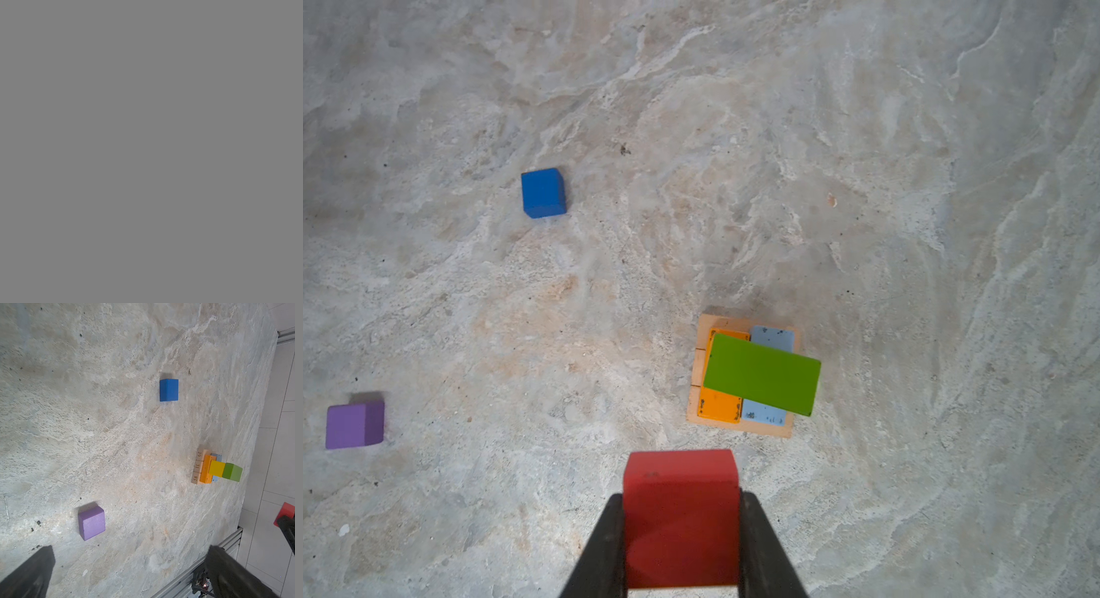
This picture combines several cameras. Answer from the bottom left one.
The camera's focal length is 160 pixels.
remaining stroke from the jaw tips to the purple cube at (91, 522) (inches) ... 3.6
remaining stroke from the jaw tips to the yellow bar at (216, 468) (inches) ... 9.5
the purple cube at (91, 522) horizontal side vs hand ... left
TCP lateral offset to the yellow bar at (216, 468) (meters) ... right: 0.185
